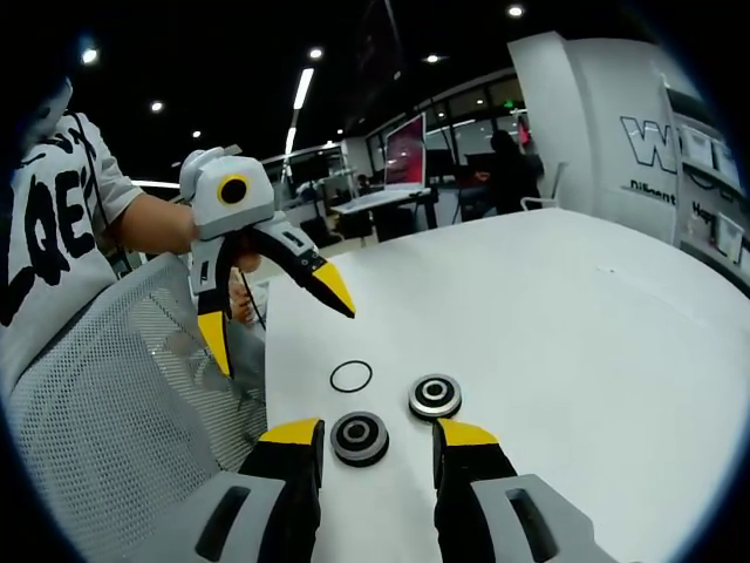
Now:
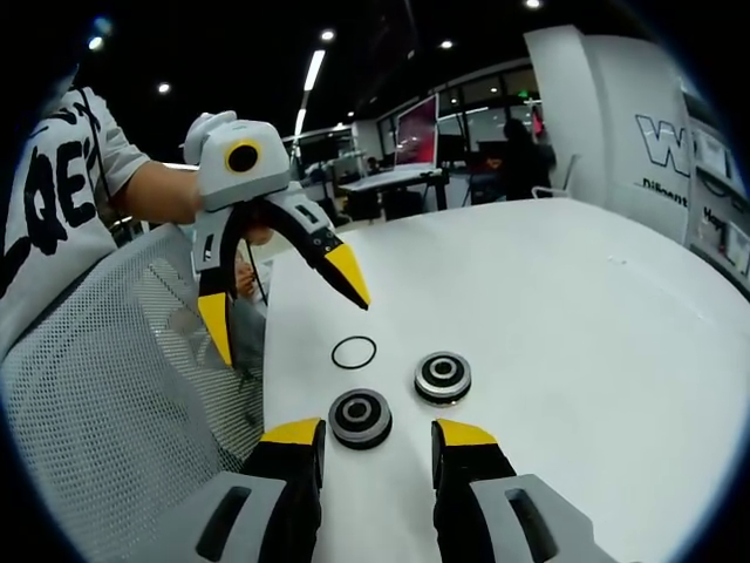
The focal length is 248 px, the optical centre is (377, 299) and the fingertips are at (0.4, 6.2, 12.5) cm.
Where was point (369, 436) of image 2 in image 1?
[368, 454]
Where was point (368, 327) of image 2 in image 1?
[363, 351]
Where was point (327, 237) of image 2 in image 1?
[313, 258]
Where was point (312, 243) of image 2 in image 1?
[300, 264]
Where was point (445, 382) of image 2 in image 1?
[437, 403]
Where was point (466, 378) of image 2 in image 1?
[457, 397]
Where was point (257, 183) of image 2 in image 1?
[246, 213]
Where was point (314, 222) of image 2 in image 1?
[300, 245]
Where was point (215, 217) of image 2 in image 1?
[209, 245]
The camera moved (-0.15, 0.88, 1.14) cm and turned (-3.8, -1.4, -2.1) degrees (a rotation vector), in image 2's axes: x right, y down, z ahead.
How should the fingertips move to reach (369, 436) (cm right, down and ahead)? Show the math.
Same point in image 1: (368, 454)
Lens distortion: too large to triangulate
Depth ≈ 13.8 cm
Right of the camera ≈ -0.5 cm
Down from the camera ≈ 8.5 cm
From the fingertips = (right, down, depth) - fingertips = (-0.5, 8.5, 13.8) - (0.4, 6.2, 12.5) = (-0.9, 2.3, 1.3) cm
Between the fingers? no
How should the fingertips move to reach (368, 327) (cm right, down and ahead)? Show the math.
Same point in image 1: (363, 351)
Lens distortion: small
Without the rotation = (363, 351) rotated by (3.8, 1.4, 2.1) degrees = (368, 334)
Disparity in y = 334 - 327 = 7 px, too small to triangulate
Depth ≈ 26.0 cm
Right of the camera = (x - centre x) * depth / focal length = (368 - 377) * 26.0 / 248 = -0.9 cm
Down from the camera = (y - centre y) * depth / focal length = (327 - 299) * 26.0 / 248 = 2.9 cm
From the fingertips = (right, down, depth) - fingertips = (-0.9, 2.9, 26.0) - (0.4, 6.2, 12.5) = (-1.3, -3.3, 13.5) cm
Between the fingers? no
